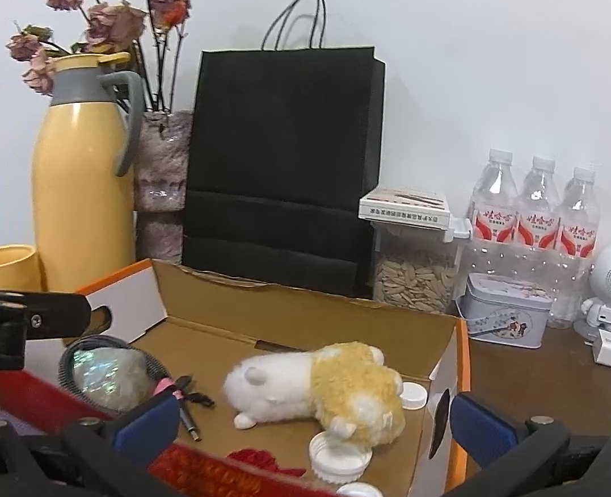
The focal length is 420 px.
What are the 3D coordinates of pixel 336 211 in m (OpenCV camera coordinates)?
(0.037, -0.045, 0.517)

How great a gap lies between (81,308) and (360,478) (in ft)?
0.677

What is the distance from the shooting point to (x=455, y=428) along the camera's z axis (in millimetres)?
122

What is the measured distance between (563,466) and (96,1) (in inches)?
35.15

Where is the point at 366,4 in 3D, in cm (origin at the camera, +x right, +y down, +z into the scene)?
(8.7, -36.6, 55.2)

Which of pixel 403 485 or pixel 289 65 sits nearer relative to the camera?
pixel 403 485

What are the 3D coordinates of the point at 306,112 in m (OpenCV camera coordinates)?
(0.001, -0.169, 0.506)

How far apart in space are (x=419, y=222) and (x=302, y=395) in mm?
236

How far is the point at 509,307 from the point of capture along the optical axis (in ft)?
1.489

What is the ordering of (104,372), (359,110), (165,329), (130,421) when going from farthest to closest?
(359,110) → (165,329) → (104,372) → (130,421)

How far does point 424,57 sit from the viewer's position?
1.795 feet

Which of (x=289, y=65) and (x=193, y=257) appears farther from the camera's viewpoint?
(x=193, y=257)

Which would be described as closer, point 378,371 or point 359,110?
point 378,371

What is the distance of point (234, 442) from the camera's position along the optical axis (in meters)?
0.280

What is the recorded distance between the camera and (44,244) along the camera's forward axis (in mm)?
458

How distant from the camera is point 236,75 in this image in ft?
1.745

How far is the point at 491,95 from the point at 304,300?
0.397 meters

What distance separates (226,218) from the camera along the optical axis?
0.572m

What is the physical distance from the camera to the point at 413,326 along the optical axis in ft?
1.197

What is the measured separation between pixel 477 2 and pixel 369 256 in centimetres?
40.6

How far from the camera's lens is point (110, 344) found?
0.300m

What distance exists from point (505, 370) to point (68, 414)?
40.7 cm

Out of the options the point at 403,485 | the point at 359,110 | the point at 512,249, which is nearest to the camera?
the point at 403,485
